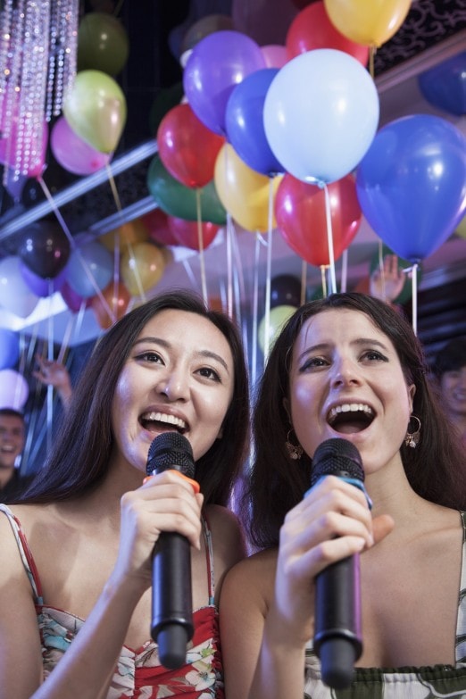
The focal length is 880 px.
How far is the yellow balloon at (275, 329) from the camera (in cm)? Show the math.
Edge pixels: (289, 304), (260, 349)
Physical size ~ 27.6 cm
Apparent size = sqrt((289 - 260)**2 + (349 - 304)**2) = 54 px
Depth = focal length * physical size / apparent size = 880 * 27.6 / 54 = 449.8 cm
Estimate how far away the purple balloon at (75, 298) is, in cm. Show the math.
Edge pixels: (61, 285), (90, 304)
Physical size ~ 22.3 cm
Apparent size = sqrt((90 - 61)**2 + (304 - 285)**2) = 35 px
Depth = focal length * physical size / apparent size = 880 * 22.3 / 35 = 560.7 cm
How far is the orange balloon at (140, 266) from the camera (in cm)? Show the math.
Edge pixels: (141, 242), (141, 298)
Physical size ~ 34.0 cm
Apparent size = 298 - 242 = 56 px
Depth = focal length * physical size / apparent size = 880 * 34.0 / 56 = 534.3 cm
